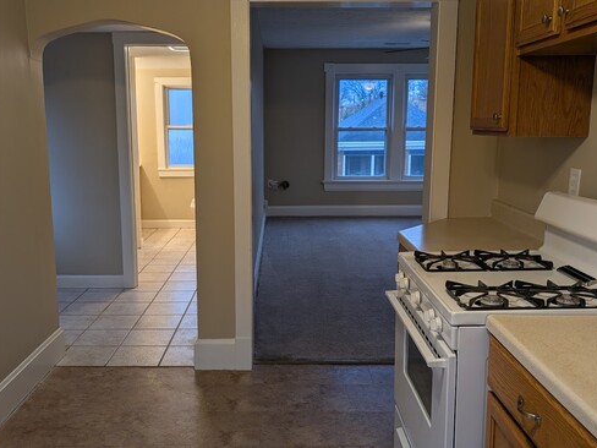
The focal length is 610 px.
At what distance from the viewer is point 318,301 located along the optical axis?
4.58 metres

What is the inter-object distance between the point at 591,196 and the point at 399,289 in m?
0.77

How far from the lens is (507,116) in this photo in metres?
2.28

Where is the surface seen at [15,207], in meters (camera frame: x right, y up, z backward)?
(-1.35, 0.08, -2.88)

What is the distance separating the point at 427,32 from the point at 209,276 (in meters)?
4.65

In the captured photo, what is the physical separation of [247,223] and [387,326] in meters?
1.34

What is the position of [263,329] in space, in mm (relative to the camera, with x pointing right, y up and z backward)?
(-226, -685, -3932)

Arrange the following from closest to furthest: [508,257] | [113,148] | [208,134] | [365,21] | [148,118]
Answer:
[508,257]
[208,134]
[113,148]
[365,21]
[148,118]

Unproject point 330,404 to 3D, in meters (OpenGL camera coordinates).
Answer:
(0.16, -0.87, -2.92)

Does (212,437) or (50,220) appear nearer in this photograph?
(212,437)

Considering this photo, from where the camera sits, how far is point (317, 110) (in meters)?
8.29

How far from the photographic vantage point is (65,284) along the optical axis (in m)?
4.90

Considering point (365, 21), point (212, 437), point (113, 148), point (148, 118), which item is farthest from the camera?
point (148, 118)

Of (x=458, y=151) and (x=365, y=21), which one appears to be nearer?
(x=458, y=151)

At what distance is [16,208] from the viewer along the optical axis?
2887 mm

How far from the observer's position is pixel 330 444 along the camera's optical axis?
2562 mm

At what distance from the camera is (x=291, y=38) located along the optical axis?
7105 mm

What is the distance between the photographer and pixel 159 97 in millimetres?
7420

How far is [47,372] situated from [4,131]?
1.31m

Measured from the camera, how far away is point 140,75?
24.1 ft

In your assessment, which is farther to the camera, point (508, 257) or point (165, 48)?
point (165, 48)

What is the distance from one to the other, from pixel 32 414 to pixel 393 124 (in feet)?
21.4

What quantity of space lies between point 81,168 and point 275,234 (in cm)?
293
